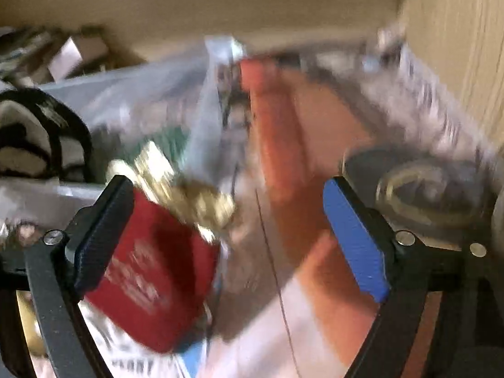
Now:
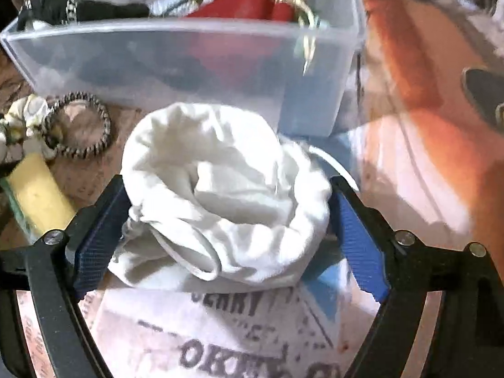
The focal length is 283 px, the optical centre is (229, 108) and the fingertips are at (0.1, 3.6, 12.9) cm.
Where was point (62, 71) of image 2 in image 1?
[10, 202]
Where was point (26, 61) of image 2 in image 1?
out of view
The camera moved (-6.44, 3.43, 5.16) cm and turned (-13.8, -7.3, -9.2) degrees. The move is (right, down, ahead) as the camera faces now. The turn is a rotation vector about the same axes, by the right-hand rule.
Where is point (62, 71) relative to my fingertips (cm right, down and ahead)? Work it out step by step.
In image 1: (10, 202)
Lens distortion: too large to triangulate
Depth by eye ≈ 18.6 cm
Right of the camera ≈ -12.7 cm
Down from the camera ≈ -2.8 cm
Offset = (right, down, depth) − fingertips = (-12.7, -2.8, 18.6) − (0.1, 3.6, 12.9) = (-12.8, -6.4, 5.7) cm
Between the fingers? no
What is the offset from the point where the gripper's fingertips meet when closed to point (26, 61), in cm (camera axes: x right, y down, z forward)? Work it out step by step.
In image 1: out of view, so can't triangulate
Depth by eye ≈ 19.0 cm
Right of the camera ≈ -17.1 cm
Down from the camera ≈ -4.0 cm
Offset = (right, down, depth) − fingertips = (-17.1, -4.0, 19.0) − (0.1, 3.6, 12.9) = (-17.2, -7.6, 6.1) cm
Between the fingers? no
